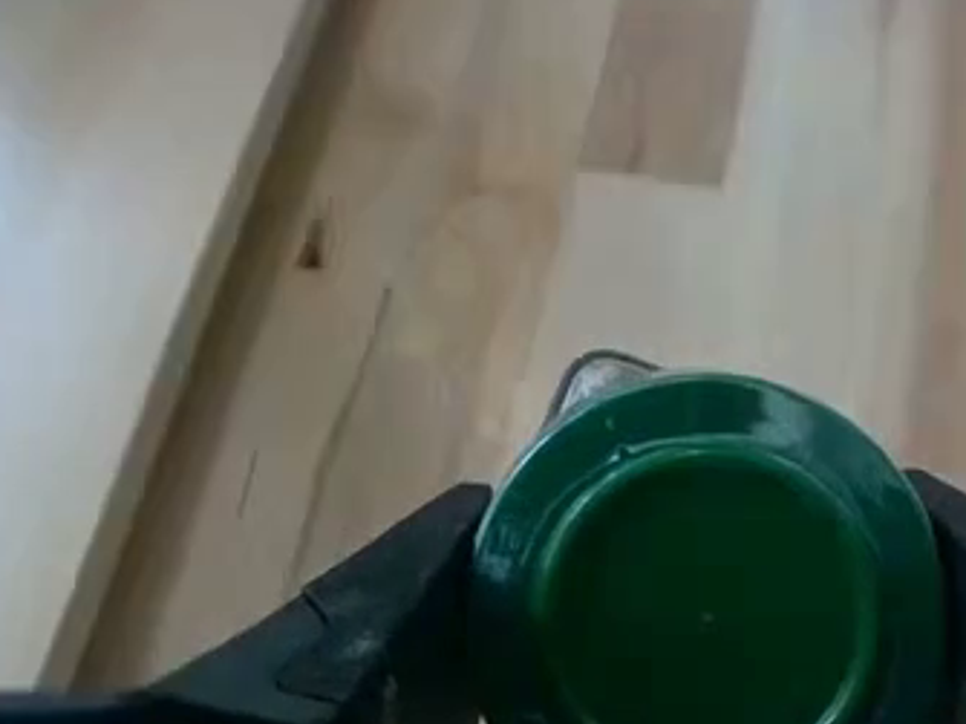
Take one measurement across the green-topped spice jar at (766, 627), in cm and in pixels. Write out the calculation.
Real span ~ 4.3 cm
Edges: (470, 576), (945, 659)
Apparent span = sqrt((945 - 470)**2 + (659 - 576)**2) = 482 px
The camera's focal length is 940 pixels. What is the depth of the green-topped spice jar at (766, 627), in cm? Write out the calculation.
Distance = focal length * real span / apparent span = 940 * 4.3 / 482 = 8.4 cm
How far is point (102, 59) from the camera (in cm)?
24.8
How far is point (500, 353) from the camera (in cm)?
26.1
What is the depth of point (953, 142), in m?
0.279
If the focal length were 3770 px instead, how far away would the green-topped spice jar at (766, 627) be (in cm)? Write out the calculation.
Distance = focal length * real span / apparent span = 3770 * 4.3 / 482 = 33.6 cm
